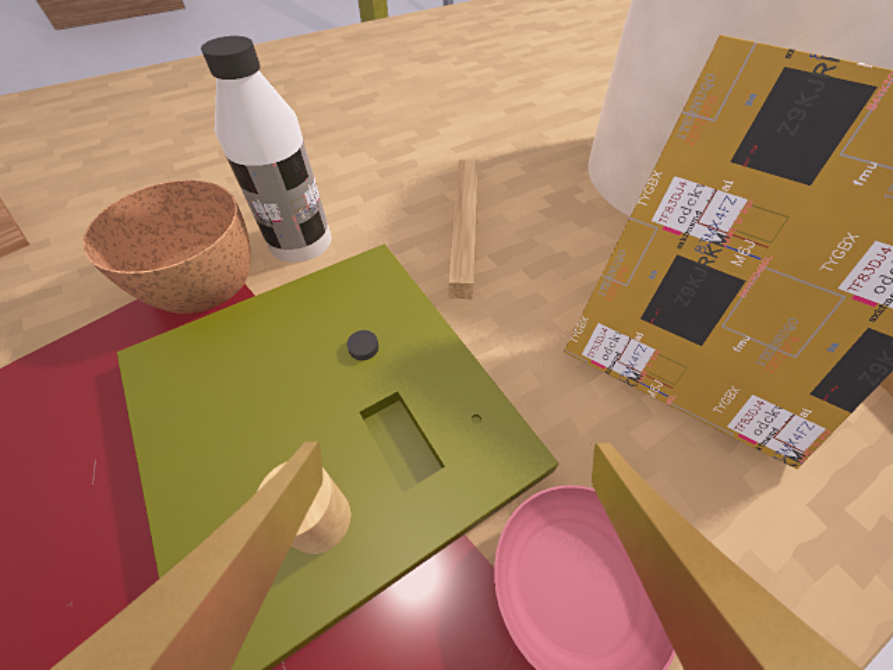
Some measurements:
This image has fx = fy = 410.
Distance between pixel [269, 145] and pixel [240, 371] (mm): 152
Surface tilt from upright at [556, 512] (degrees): 50
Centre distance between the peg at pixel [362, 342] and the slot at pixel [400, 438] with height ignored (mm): 71
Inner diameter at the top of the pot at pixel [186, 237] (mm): 100
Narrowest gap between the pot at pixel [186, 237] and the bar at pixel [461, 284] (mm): 159
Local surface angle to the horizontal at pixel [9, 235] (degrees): 2
